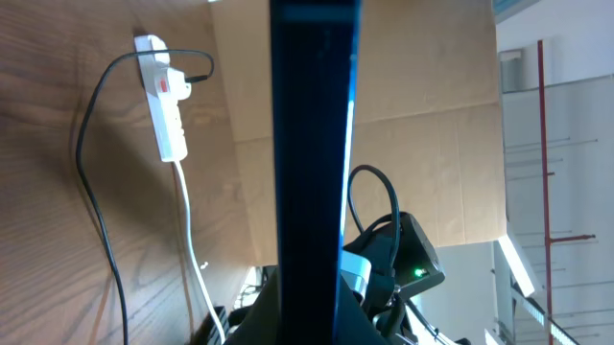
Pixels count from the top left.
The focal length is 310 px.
Operator: Pixel (537, 39) or pixel (479, 173): which one is farther away from the camera?
Robot: Pixel (537, 39) is more distant.
Operator: Pixel (455, 71) or pixel (510, 44): which one is nearer the camera?
Robot: Pixel (455, 71) is nearer.
Operator: Nearer to camera: pixel (548, 264), or pixel (211, 74)?
Robot: Pixel (211, 74), by the look of it.
Operator: In the actual world, pixel (537, 39) is how far from pixel (479, 173)?
Robot: Roughly 2.77 meters in a straight line.
Operator: how about pixel (574, 226), is it farther than 1.6 meters from the camera
Robot: yep
Operator: Say how far pixel (211, 74) is from pixel (548, 264).
Robot: ~3.97 meters
